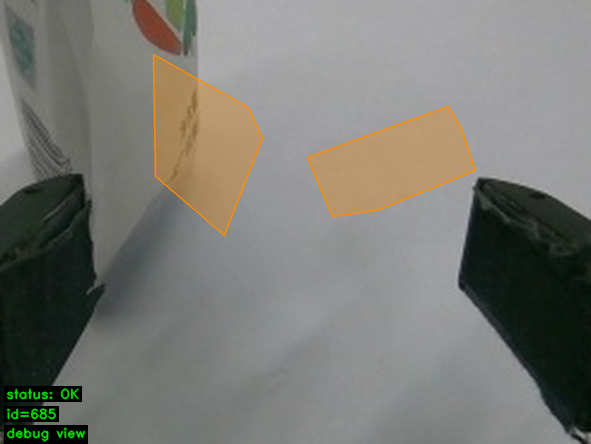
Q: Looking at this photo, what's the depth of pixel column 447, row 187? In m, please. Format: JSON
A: {"estimate_m": 0.169}
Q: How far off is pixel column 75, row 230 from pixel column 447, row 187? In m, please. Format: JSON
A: {"estimate_m": 0.119}
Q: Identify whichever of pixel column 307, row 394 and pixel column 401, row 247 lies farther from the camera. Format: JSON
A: {"estimate": "pixel column 401, row 247"}
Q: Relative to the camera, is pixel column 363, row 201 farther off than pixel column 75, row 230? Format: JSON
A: {"estimate": true}
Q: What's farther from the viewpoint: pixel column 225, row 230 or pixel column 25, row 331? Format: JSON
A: {"estimate": "pixel column 225, row 230"}
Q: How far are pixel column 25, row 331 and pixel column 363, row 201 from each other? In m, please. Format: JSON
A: {"estimate_m": 0.108}
